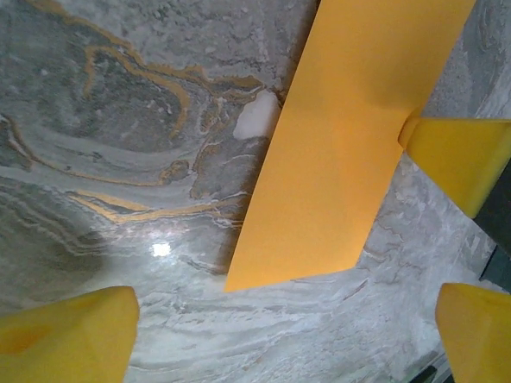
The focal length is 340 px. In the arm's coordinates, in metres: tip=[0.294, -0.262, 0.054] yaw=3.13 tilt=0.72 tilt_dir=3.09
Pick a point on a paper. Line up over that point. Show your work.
Paper: pixel (386, 29)
Going straight down, the gripper lands at: (210, 237)
Offset right in the picture: about 0.084 m
Offset up in the picture: about 0.064 m
Picture right, in the arm's axes = (cos(yaw), sin(yaw)) = (cos(3.13), sin(3.13)) = (-1.000, 0.012)
Picture up, in the arm's axes = (-sin(yaw), cos(yaw)) = (-0.012, -1.000)
Move = offset right * picture right + offset up * picture up = 0.084 * (-1.000, 0.012) + 0.064 * (-0.012, -1.000) = (-0.085, -0.063) m
Goal = tip + move = (0.294, -0.262) + (-0.085, -0.063) = (0.209, -0.325) m
Distance to move = sqrt((-0.085)^2 + (-0.063)^2) = 0.106 m
Lined up already (within 0.02 m)? 0.106 >= 0.02, so no
